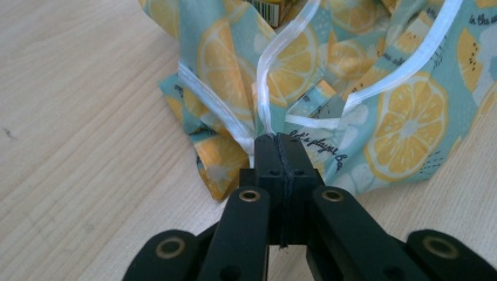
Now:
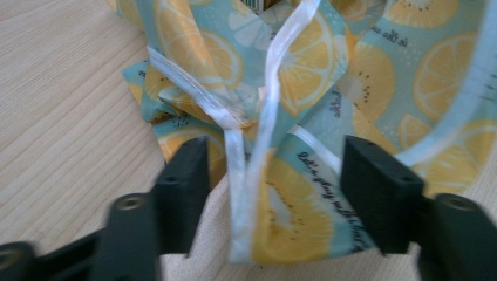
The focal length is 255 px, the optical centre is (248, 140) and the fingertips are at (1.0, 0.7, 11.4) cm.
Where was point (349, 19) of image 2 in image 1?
[359, 31]
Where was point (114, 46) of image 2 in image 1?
[144, 59]
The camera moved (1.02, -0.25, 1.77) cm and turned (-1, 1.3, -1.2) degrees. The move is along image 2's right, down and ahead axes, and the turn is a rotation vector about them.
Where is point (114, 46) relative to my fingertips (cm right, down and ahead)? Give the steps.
Match in image 1: (144, 59)
Lens distortion: small
Corrected for the turn = (144, 59) rotated by (1, -1.3, 1.2) degrees = (138, 51)
Parallax in x = 138 - 114 = 24 px
Pixels from centre = 138 - 248 = -110 px
Depth = (focal length * move right - pixels from centre * move ahead) / parallax = (255 * 1.02 - (-110) * 1.77) / 24 = (260.1 - (-194.7)) / 24 = 454.8 / 24 = 18.9 cm
Right of the camera = (x - centre x) * depth / focal length = (114 - 248) * 18.9 / 255 = -9.9 cm
Down from the camera = (y - centre y) * depth / focal length = (46 - 140) * 18.9 / 255 = -7.0 cm
Offset = (right, down, depth) - fingertips = (-9.9, -7.0, 18.9) - (1.0, 0.7, 11.4) = (-10.9, -7.7, 7.5) cm
Between the fingers? no
